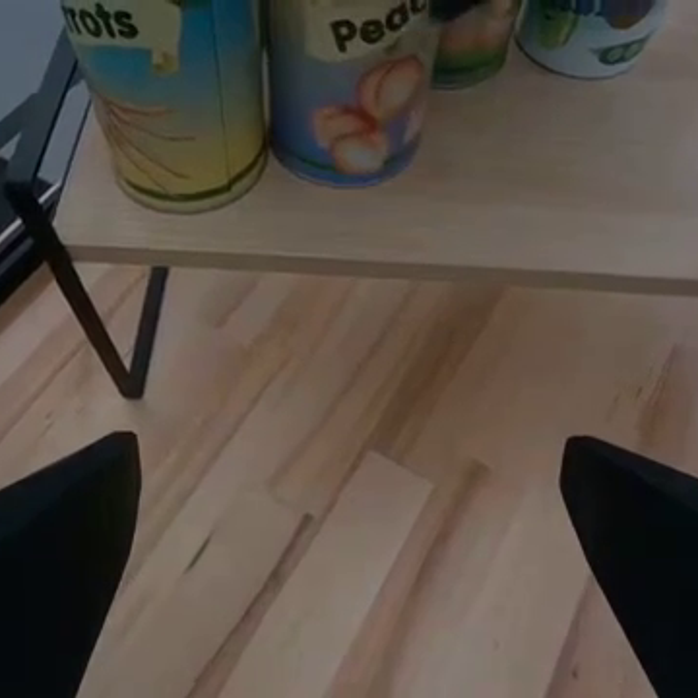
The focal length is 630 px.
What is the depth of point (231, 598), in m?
0.325
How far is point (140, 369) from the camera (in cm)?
38.7
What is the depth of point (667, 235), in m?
0.255
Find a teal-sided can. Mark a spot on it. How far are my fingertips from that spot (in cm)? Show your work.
Where the fingertips would meet: pixel (366, 464), depth ≈ 11.0 cm
Teal-sided can: pixel (582, 37), depth ≈ 28.4 cm
Forward = object depth - fingertip depth = 28.4 - 11.0 = 17.4 cm
Right of the fingertips ≈ 11.5 cm
Down from the fingertips ≈ -16.3 cm
Straight-line distance = √(forward² + right² + down²) = √(17.4² + 11.5² + (-16.3)²) = 26.5 cm
